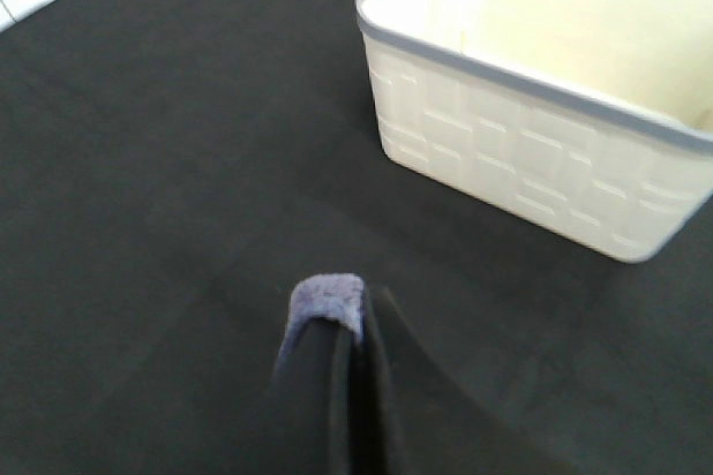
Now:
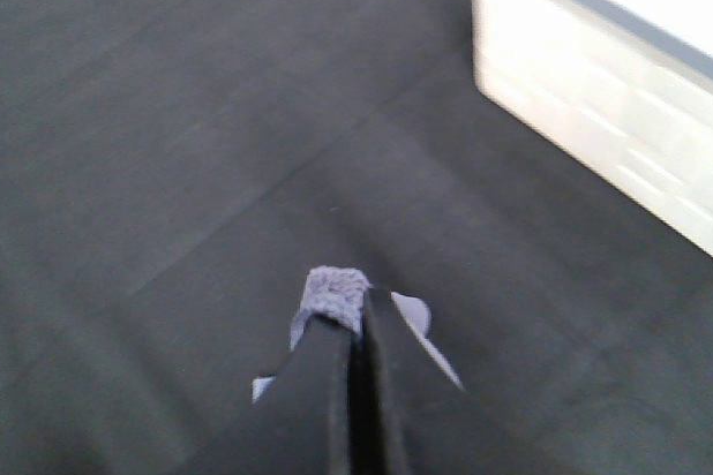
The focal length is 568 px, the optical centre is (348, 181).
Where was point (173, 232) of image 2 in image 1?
[121, 348]
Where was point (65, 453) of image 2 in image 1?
out of view
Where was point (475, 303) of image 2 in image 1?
[429, 343]
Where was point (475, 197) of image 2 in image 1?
[405, 249]
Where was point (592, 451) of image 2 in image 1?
[562, 448]
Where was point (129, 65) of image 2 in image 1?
[44, 196]
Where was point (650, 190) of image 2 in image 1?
[544, 211]
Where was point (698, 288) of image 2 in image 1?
[604, 284]
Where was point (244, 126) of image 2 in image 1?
[174, 230]
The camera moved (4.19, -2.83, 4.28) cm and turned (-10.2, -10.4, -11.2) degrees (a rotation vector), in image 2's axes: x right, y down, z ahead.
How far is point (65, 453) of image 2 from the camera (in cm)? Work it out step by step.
Match in image 1: out of view, so can't triangulate
Estimated depth: about 48.6 cm
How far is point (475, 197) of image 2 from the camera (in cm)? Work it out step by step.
Match in image 1: (405, 249)
Lens distortion: small
Corrected for the turn = (405, 249) rotated by (10.2, 10.4, 11.2) degrees = (506, 169)
Disparity in x = 506 - 475 = 31 px
Pixels from centre = 506 - 348 = 158 px
Depth = (focal length * move right - pixels from centre * move ahead) / disparity = (568 * 4.19 - 158 * 4.28) / 31 = (2379.92 - 676.24) / 31 = 1703.68 / 31 = 55.0 cm
